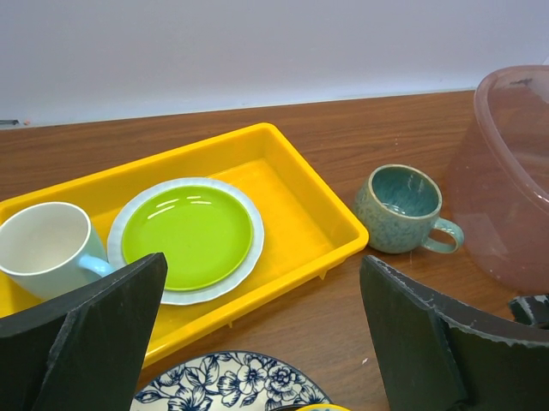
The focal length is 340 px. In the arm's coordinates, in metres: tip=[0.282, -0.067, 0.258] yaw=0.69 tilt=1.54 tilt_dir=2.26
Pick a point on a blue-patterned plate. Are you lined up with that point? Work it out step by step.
Blue-patterned plate: pixel (226, 380)
Going straight down, the gripper lands at: (254, 376)
Gap right in the image ≈ -0.025 m
Gap up in the image ≈ -0.003 m
Image right, in the arm's axes = (cos(yaw), sin(yaw)) = (cos(0.69), sin(0.69)) = (0.771, 0.637)
Image up, in the arm's axes = (-sin(yaw), cos(yaw)) = (-0.637, 0.771)
Move = gap right × image right + gap up × image up = -0.025 × (0.771, 0.637) + (-0.003) × (-0.637, 0.771) = (-0.017, -0.018) m
Target = tip + move = (0.282, -0.067) + (-0.017, -0.018) = (0.265, -0.085) m
Length of the move = √((-0.017)² + (-0.018)²) = 0.025 m
Lined up (within 0.02 m)? 0.025 ≥ 0.02, so no
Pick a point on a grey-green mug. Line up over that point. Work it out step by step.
Grey-green mug: pixel (399, 201)
Going straight down, the gripper lands at: (254, 376)
Gap right in the image ≈ 0.198 m
Gap up in the image ≈ 0.238 m
Image right, in the arm's axes = (cos(yaw), sin(yaw)) = (cos(0.69), sin(0.69)) = (0.771, 0.637)
Image up, in the arm's axes = (-sin(yaw), cos(yaw)) = (-0.637, 0.771)
Move = gap right × image right + gap up × image up = 0.198 × (0.771, 0.637) + 0.238 × (-0.637, 0.771) = (0.001, 0.310) m
Target = tip + move = (0.282, -0.067) + (0.001, 0.310) = (0.283, 0.243) m
Length of the move = √(0.001² + 0.310²) = 0.310 m
Lined up to begin with (within 0.02 m)? 0.310 ≥ 0.02, so no
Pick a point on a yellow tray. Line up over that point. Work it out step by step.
Yellow tray: pixel (313, 231)
Going straight down, the gripper lands at: (254, 376)
Gap right in the image ≈ 0.074 m
Gap up in the image ≈ 0.198 m
Image right, in the arm's axes = (cos(yaw), sin(yaw)) = (cos(0.69), sin(0.69)) = (0.771, 0.637)
Image up, in the arm's axes = (-sin(yaw), cos(yaw)) = (-0.637, 0.771)
Move = gap right × image right + gap up × image up = 0.074 × (0.771, 0.637) + 0.198 × (-0.637, 0.771) = (-0.069, 0.200) m
Target = tip + move = (0.282, -0.067) + (-0.069, 0.200) = (0.213, 0.133) m
Length of the move = √((-0.069)² + 0.200²) = 0.212 m
Lined up to begin with (within 0.02 m)? 0.212 ≥ 0.02, so no
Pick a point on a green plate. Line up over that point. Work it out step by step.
Green plate: pixel (197, 224)
Going straight down, the gripper lands at: (254, 376)
Gap right in the image ≈ -0.079 m
Gap up in the image ≈ 0.182 m
Image right, in the arm's axes = (cos(yaw), sin(yaw)) = (cos(0.69), sin(0.69)) = (0.771, 0.637)
Image up, in the arm's axes = (-sin(yaw), cos(yaw)) = (-0.637, 0.771)
Move = gap right × image right + gap up × image up = -0.079 × (0.771, 0.637) + 0.182 × (-0.637, 0.771) = (-0.177, 0.090) m
Target = tip + move = (0.282, -0.067) + (-0.177, 0.090) = (0.105, 0.023) m
Length of the move = √((-0.177)² + 0.090²) = 0.199 m
Lined up to begin with (within 0.02 m)? 0.199 ≥ 0.02, so no
